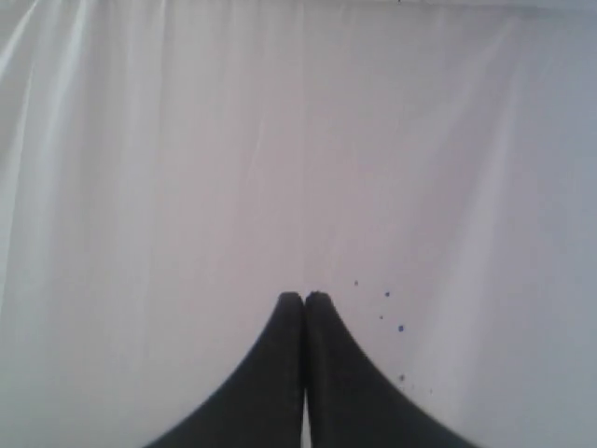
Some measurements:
the spot at (90, 102) camera depth (metres): 0.670
the spot at (357, 401) vs the spot at (85, 123) nearer camera: spot at (357, 401)
dist the spot at (90, 102) to the spot at (338, 432) (metres): 0.703
camera-to-spot at (282, 188) distance (metres): 0.642
